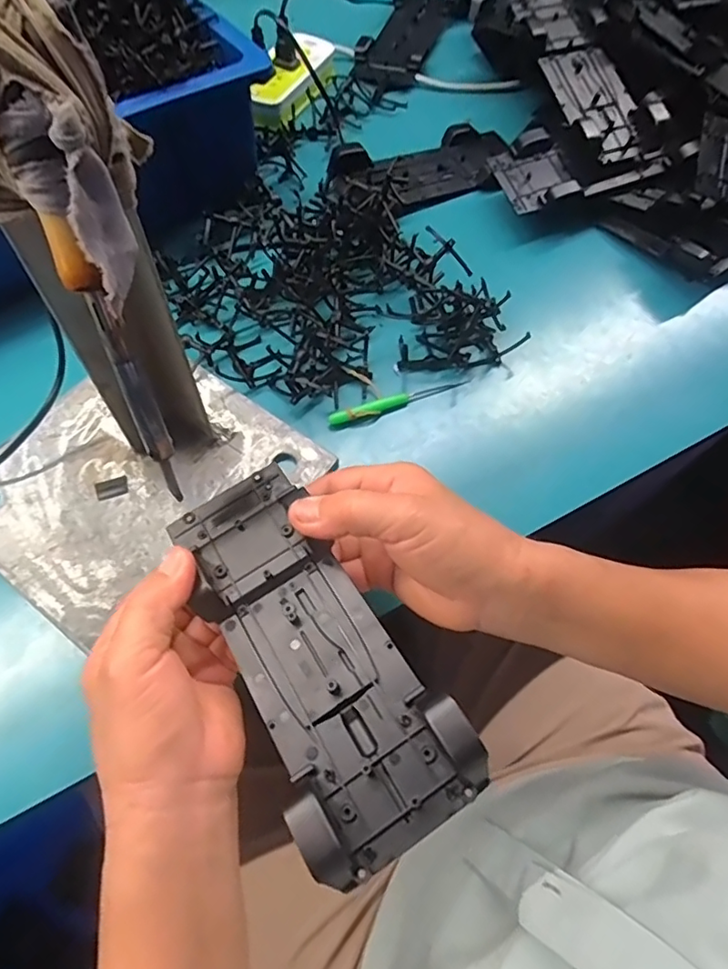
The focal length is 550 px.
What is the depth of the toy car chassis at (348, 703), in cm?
26.0
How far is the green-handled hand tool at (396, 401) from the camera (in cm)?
42.2
